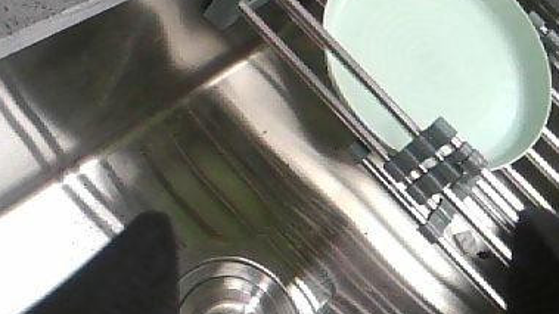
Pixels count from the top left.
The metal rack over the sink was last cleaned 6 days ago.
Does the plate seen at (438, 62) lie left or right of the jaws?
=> Measured against the claw, the plate seen at (438, 62) lies right.
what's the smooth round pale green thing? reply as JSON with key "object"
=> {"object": "plate"}
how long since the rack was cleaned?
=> The rack was last cleaned 6 days ago.
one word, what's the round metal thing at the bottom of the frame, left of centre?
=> Drain
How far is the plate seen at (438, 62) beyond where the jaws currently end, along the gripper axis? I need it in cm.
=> Depth-wise, along the approach, the plate seen at (438, 62) lies in front of the fingers by 41.0 cm.
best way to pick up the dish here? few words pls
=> Pinch the rim, lift gently
